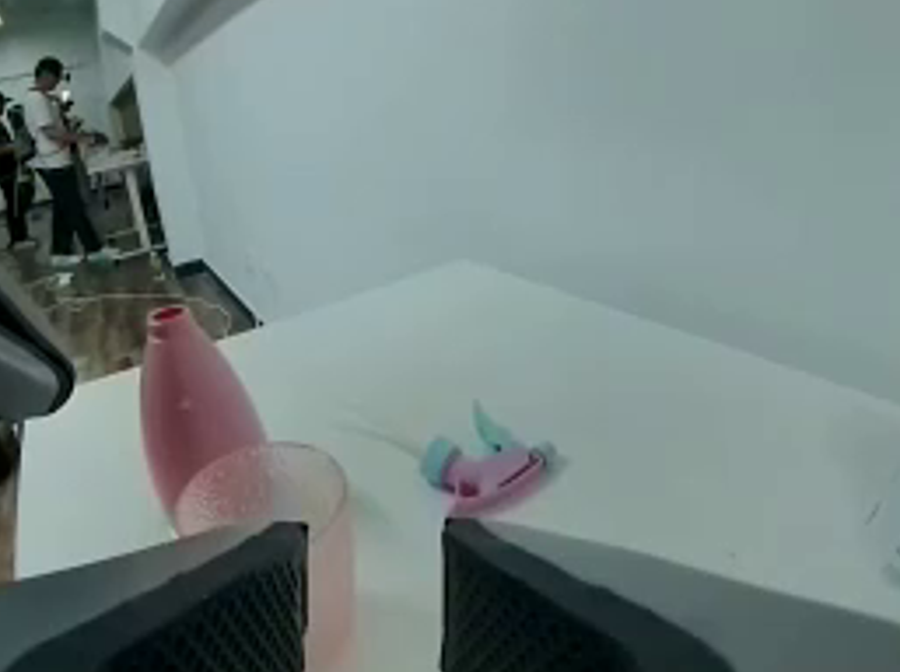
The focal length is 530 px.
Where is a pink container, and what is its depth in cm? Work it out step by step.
Position in the image: (194, 407)
Edges: (142, 420), (236, 382)
Span in the image = √((236 − 142)² + (420 − 382)²) = 101 px
True span ≈ 6.4 cm
Distance from the camera = focal length × true span / span in the image = 530 × 6.4 / 101 = 33.6 cm
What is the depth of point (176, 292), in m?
3.246
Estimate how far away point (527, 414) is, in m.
0.417
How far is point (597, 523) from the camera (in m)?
0.298
